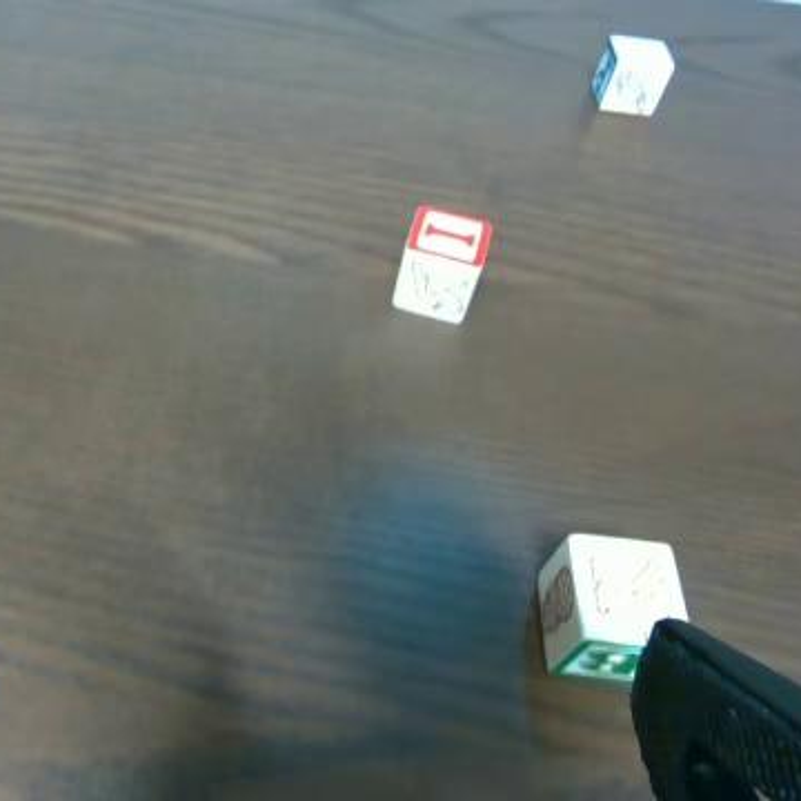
**I'd like to know the width of the green-marked block. Tell me briefly.**
Something like 4.1 cm.

**Depth reading at the green-marked block? Answer in a sentence.**
That's 19.2 cm.

